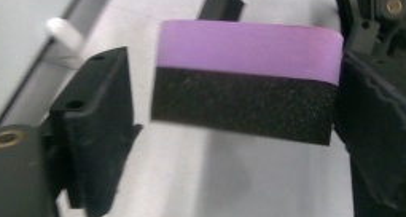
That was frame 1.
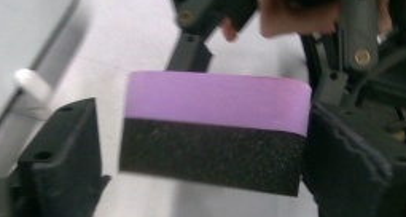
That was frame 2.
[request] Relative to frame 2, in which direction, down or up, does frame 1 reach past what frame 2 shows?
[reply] down
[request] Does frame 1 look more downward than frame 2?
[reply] yes
